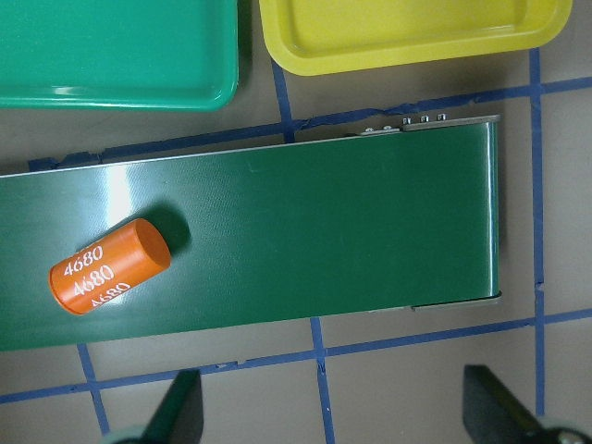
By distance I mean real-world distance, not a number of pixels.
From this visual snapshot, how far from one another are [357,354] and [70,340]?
27.9 cm

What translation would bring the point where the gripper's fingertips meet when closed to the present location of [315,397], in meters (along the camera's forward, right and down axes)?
(0.312, 0.008, 0.135)

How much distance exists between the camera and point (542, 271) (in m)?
0.446

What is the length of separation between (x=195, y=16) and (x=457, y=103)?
25.2cm

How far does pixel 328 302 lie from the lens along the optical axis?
0.370 meters

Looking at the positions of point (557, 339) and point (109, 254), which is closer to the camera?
point (109, 254)

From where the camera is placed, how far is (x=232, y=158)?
0.342m

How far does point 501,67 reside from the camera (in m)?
0.399

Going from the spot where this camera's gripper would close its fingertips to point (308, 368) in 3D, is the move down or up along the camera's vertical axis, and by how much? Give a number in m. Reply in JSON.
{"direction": "down", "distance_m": 0.100}

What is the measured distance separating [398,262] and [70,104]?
1.024 feet

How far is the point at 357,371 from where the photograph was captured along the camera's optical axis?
1.529ft

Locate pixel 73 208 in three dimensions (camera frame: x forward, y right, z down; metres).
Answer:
(0.351, -0.183, -0.011)

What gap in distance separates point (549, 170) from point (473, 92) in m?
0.111

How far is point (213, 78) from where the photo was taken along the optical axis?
0.390 meters

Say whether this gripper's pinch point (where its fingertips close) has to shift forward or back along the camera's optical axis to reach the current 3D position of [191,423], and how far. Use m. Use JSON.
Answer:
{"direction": "back", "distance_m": 0.029}

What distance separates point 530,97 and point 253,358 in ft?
1.242

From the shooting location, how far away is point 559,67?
400 millimetres

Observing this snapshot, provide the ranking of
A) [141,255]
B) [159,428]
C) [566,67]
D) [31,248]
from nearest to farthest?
[159,428], [141,255], [31,248], [566,67]

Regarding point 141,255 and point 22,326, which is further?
point 22,326

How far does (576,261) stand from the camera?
0.445 meters

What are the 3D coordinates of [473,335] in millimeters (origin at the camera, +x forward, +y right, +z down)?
(461, 188, 121)

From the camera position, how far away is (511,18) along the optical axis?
38.6cm

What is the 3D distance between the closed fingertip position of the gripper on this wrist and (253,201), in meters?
0.210

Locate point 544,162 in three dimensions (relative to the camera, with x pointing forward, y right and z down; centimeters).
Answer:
(42.0, 24.1, -5.8)

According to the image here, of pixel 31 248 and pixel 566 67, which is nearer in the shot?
pixel 31 248

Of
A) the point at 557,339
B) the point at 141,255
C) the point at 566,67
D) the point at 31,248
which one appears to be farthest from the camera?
the point at 557,339

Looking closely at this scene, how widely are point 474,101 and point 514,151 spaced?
0.064 m
